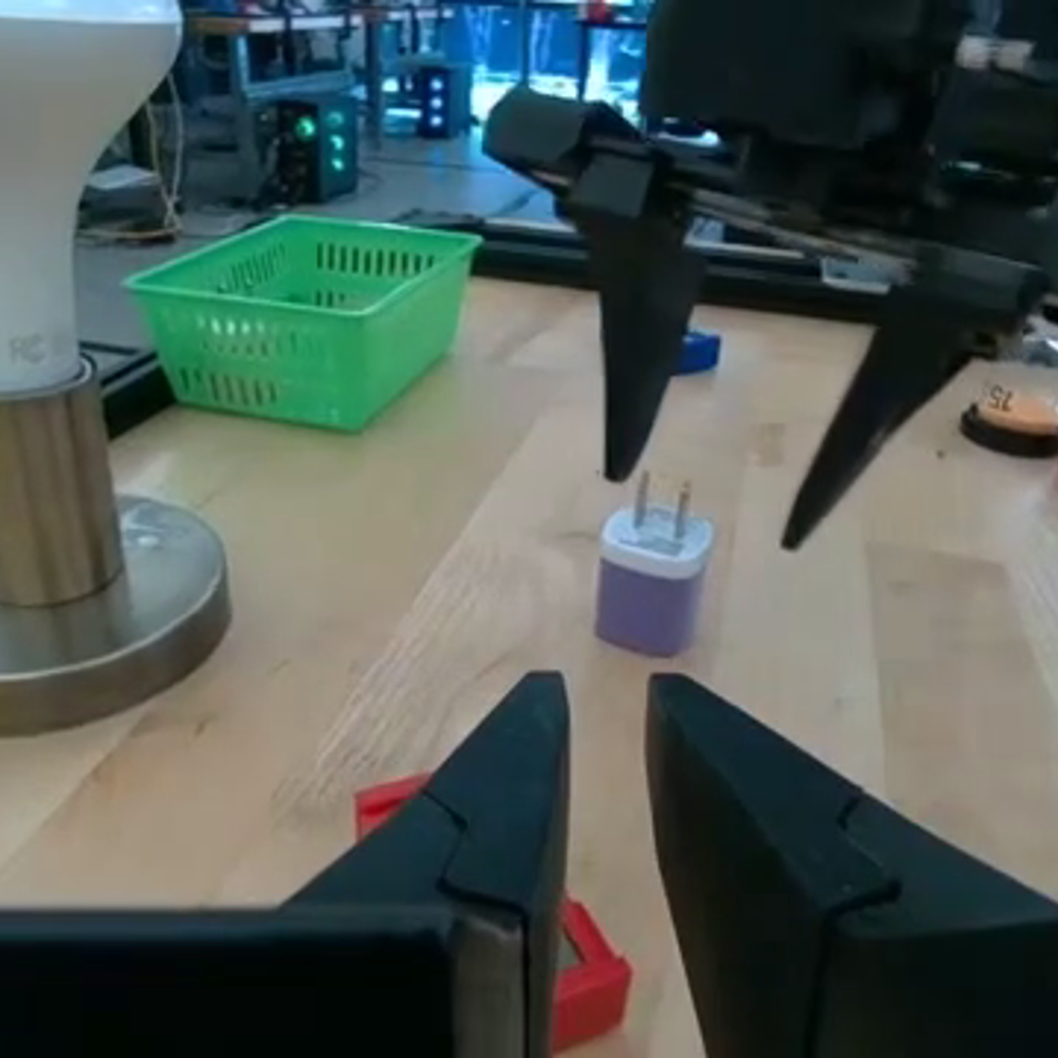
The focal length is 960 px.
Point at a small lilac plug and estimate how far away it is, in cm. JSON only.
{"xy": [650, 577], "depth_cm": 26.7}
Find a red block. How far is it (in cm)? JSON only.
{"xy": [583, 968], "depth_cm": 17.5}
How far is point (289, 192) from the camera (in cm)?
403.9
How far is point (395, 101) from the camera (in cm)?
477.3
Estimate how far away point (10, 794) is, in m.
0.222
